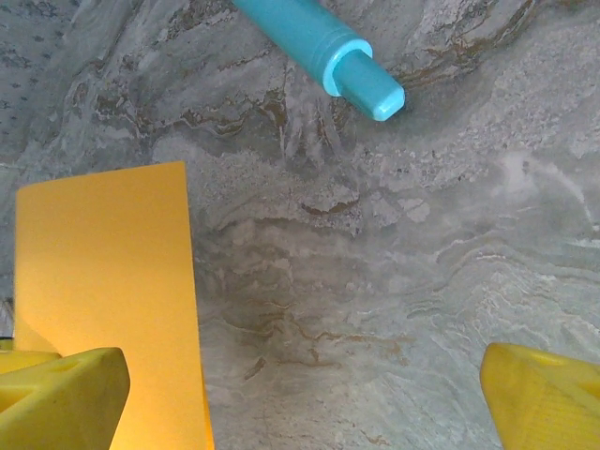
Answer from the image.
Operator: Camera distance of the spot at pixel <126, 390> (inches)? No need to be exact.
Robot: 4 in.
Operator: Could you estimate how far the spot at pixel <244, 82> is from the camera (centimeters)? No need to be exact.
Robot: 27 cm.
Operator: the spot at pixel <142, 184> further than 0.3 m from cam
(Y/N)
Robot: N.
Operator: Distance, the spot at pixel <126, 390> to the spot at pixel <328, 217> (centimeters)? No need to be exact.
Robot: 14 cm.
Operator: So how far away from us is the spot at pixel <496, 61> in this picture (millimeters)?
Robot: 163 mm.
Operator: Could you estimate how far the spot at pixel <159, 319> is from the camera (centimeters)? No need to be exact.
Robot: 17 cm.
